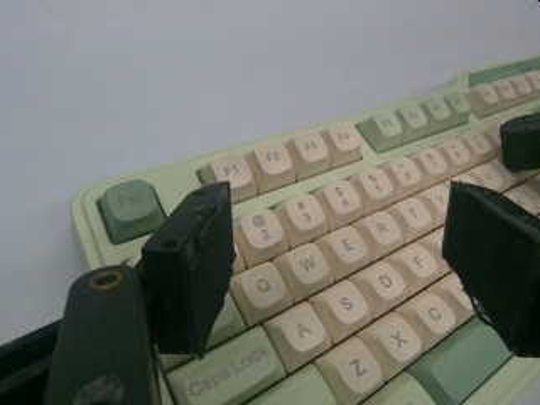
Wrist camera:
### I'd like the distance from the camera to the point at (363, 221).
1. 97 millimetres
2. 149 millimetres
2

### I'd like the distance from the camera to the point at (71, 186).
1. 176 millimetres
2. 336 millimetres
3. 642 millimetres
1

### I'd like the distance from the camera to the point at (21, 147).
1. 185 millimetres
2. 365 millimetres
1

### I'd like the distance from the camera to the point at (108, 272).
1. 47 millimetres
2. 73 millimetres
2

### I'd like the distance from the camera to the point at (333, 277).
1. 195 millimetres
2. 136 millimetres
2

### I'd like the distance from the camera to the point at (29, 140).
1. 264 millimetres
2. 187 millimetres
2

